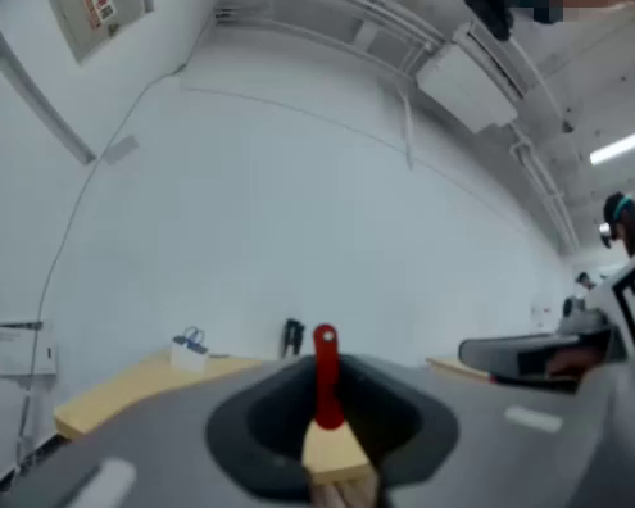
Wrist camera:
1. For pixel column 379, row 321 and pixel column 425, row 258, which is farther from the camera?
pixel column 425, row 258
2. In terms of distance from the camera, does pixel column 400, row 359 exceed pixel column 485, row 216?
no
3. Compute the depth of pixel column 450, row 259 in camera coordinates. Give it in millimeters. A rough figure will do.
1194 mm
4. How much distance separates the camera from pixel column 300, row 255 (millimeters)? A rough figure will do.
881 mm
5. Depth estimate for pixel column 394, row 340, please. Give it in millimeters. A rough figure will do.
948 mm
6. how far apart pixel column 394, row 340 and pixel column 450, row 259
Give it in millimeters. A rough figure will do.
722 mm
